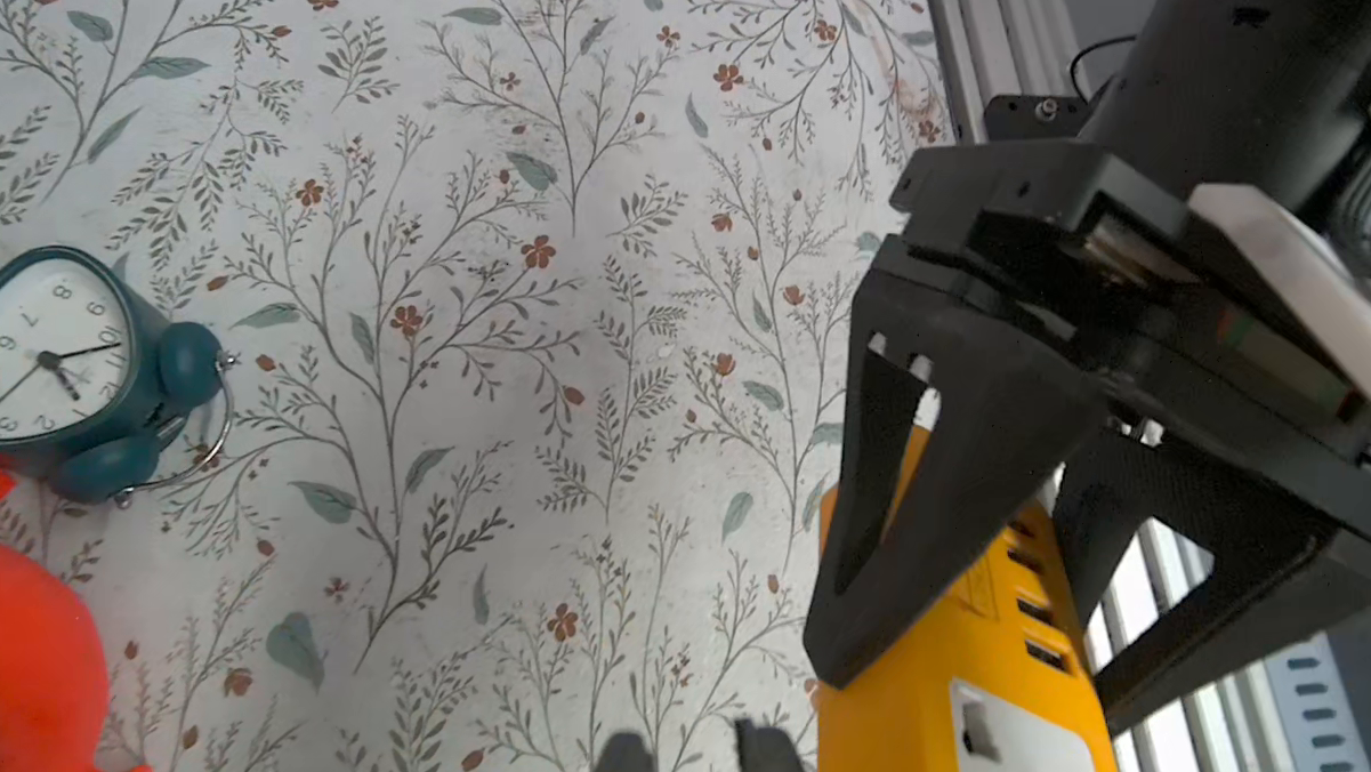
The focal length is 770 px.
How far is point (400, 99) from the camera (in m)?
0.436
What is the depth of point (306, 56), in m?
0.439
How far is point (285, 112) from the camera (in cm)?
42.5
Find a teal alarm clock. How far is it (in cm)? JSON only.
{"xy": [57, 383], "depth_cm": 31.0}
